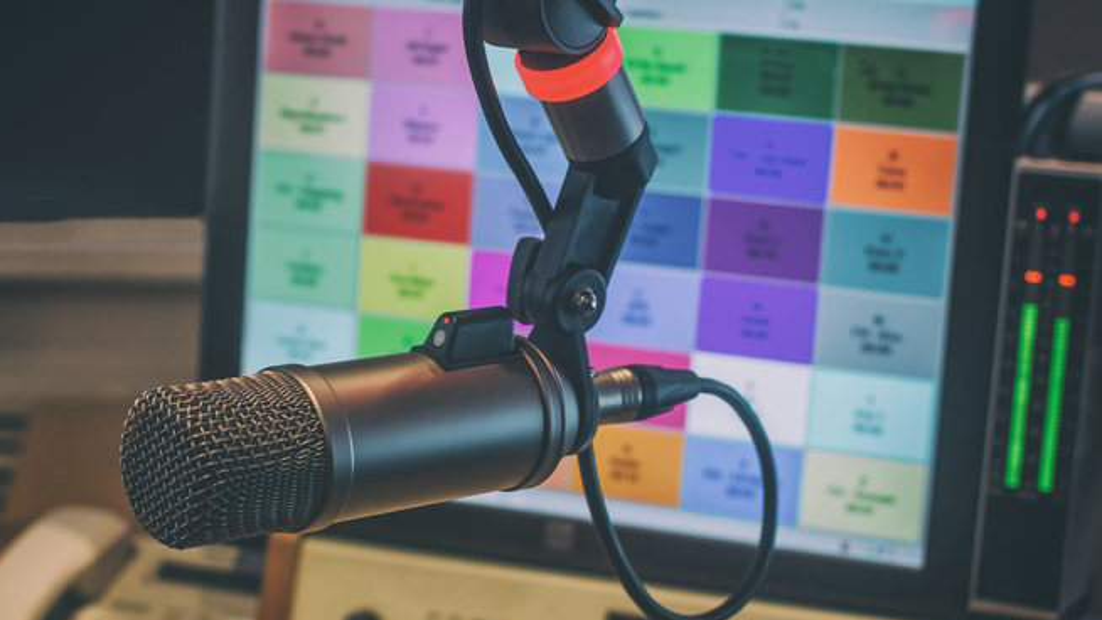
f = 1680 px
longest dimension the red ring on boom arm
1.4 inches or so.

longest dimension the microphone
7.6 inches or so.

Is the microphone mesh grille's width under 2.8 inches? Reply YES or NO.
YES

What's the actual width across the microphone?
2.0 inches wide.

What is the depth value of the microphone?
21.9 inches or so.

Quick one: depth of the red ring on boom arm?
22.7 inches or so.

